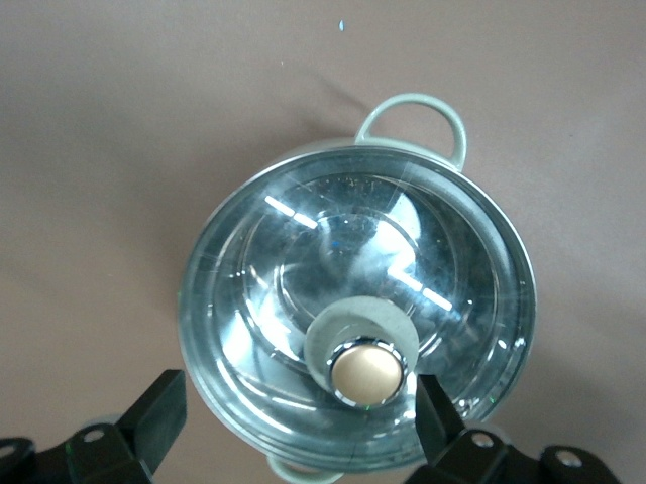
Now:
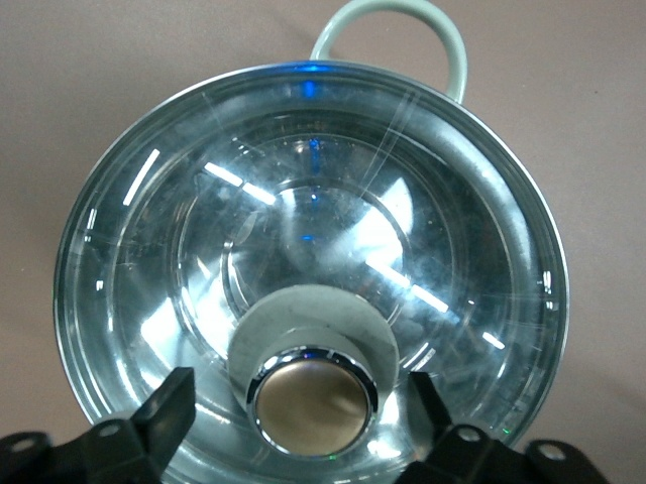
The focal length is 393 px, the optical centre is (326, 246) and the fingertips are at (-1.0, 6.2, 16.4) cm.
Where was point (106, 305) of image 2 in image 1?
[207, 306]
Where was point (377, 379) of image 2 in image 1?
[406, 357]
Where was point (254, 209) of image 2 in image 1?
[301, 231]
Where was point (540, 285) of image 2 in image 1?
[517, 292]
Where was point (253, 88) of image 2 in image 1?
[320, 159]
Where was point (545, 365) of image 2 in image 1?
[520, 348]
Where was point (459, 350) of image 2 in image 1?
[460, 339]
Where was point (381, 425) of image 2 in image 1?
[407, 394]
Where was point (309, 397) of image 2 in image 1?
[364, 368]
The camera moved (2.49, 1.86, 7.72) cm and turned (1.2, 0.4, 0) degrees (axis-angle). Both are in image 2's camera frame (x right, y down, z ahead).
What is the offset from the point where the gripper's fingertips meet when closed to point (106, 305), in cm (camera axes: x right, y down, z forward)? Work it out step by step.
Same point in image 1: (207, 306)
Lens distortion: small
Corrected for the turn = (207, 306) rotated by (-1.2, -0.4, 0) degrees = (204, 315)
Shift in x = 204 - 106 = 98 px
Pixels from centre = 204 - 326 = -122 px
Depth = (focal length * move right - pixels from centre * move ahead) / shift = (393 * 2.49 - (-122) * 7.72) / 98 = (978.57 - (-941.84)) / 98 = 1920.41 / 98 = 19.6 cm
Right of the camera = (x - centre x) * depth / focal length = (106 - 326) * 19.6 / 393 = -11.0 cm
Down from the camera = (y - centre y) * depth / focal length = (305 - 246) * 19.6 / 393 = 2.9 cm
Offset = (right, down, depth) - fingertips = (-11.0, 2.9, 19.6) - (-1.0, 6.2, 16.4) = (-10.0, -3.3, 3.2) cm
Is that point where the fingertips would close? no
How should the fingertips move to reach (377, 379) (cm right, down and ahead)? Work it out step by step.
Same point in image 1: (406, 357)
Lens distortion: small
Corrected for the turn = (406, 357) rotated by (-1.2, -0.4, 0) degrees = (404, 366)
Shift in x = 404 - 377 = 27 px
Pixels from centre = 404 - 326 = 78 px
Depth = (focal length * move right - pixels from centre * move ahead) / shift = (393 * 2.49 - 78 * 7.72) / 27 = (978.57 - 602.16) / 27 = 376.41 / 27 = 13.9 cm
Right of the camera = (x - centre x) * depth / focal length = (377 - 326) * 13.9 / 393 = 1.8 cm
Down from the camera = (y - centre y) * depth / focal length = (379 - 246) * 13.9 / 393 = 4.7 cm
Offset = (right, down, depth) - fingertips = (1.8, 4.7, 13.9) - (-1.0, 6.2, 16.4) = (2.8, -1.5, -2.5) cm
Is that point where the fingertips would close? maybe
